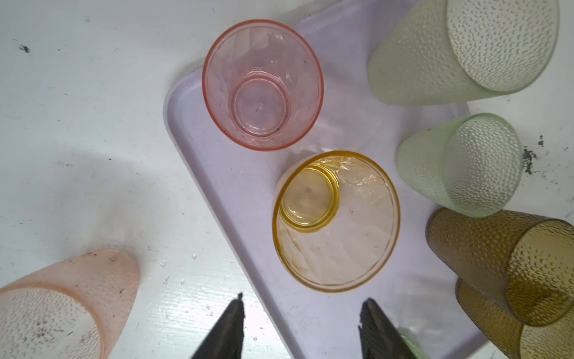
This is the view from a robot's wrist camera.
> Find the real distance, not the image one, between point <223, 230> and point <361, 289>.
6.1 in
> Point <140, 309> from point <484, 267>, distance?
11.4 in
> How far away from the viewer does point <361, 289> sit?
10.3 in
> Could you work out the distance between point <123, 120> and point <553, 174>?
18.7 in
